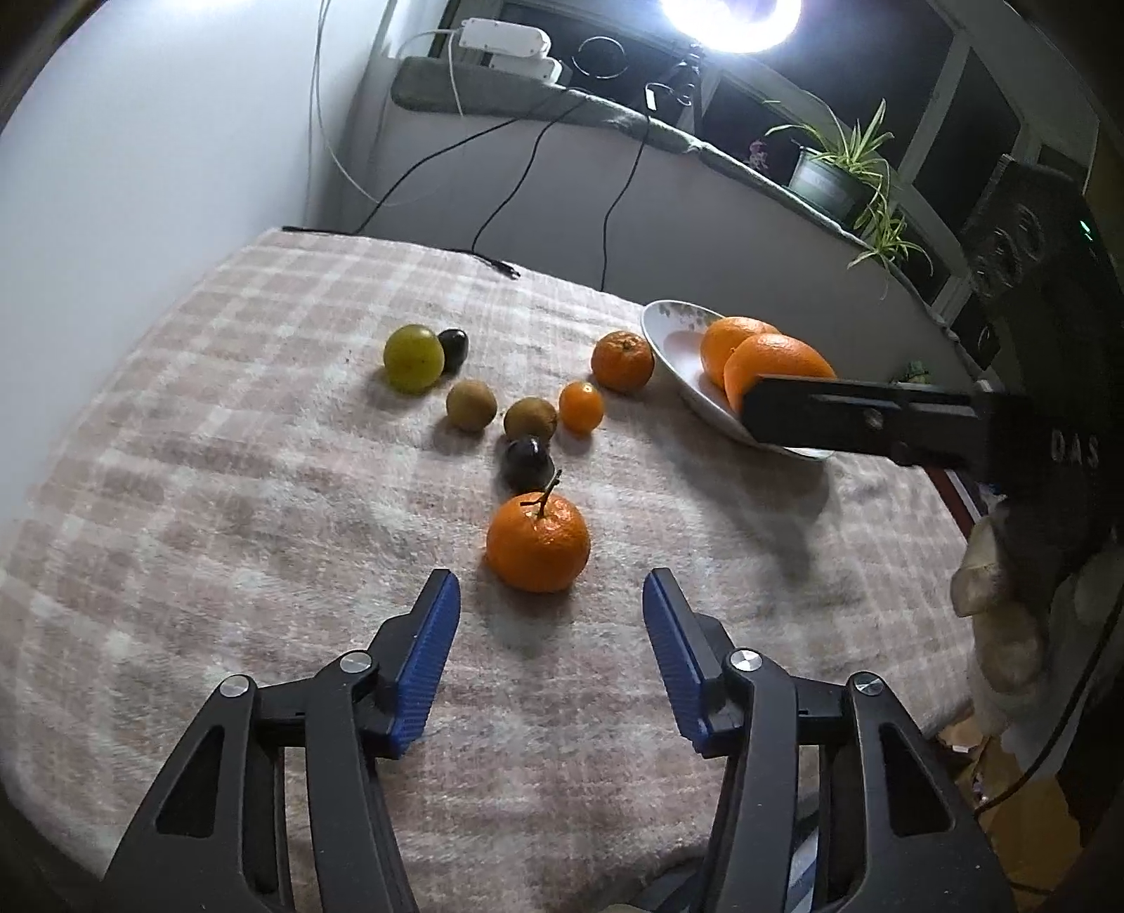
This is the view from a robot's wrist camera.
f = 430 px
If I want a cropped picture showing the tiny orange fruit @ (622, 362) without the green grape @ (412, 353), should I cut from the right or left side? left
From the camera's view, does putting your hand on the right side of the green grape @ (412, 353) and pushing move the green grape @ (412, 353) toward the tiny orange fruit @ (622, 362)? no
